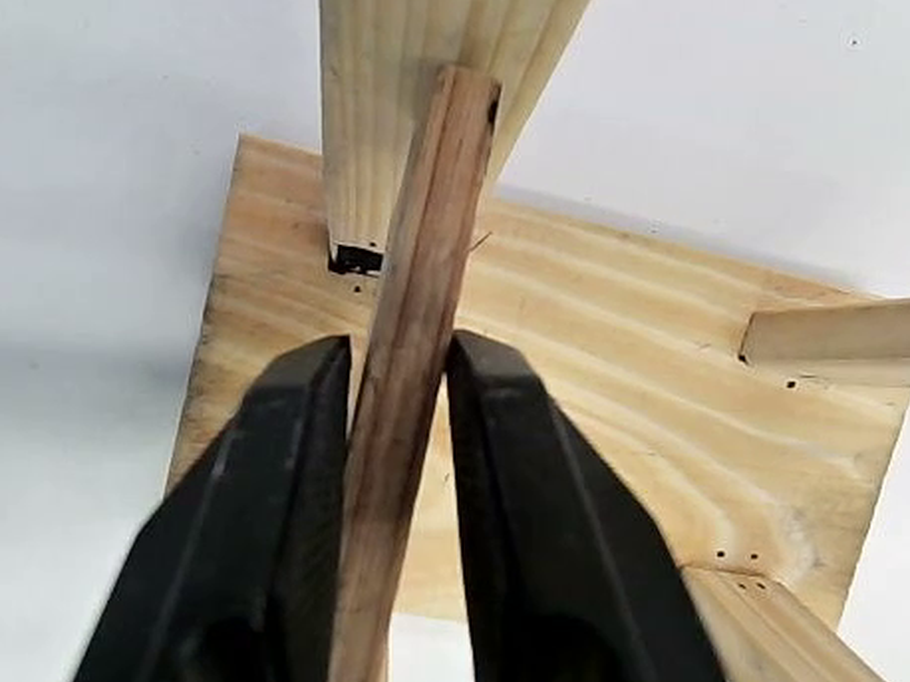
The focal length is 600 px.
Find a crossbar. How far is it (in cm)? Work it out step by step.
Pixel: (422, 215)
Edge pixels: (361, 382), (435, 397)
Size in pixels = sqrt((435 - 361)**2 + (397 - 382)**2) = 76 px
True size ~ 1.1 cm
Distance from the camera = focal length * true size / size in pixels = 600 * 1.1 / 76 = 8.7 cm
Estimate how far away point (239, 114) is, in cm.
19.9
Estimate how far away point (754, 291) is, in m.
0.214
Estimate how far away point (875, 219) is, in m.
0.233
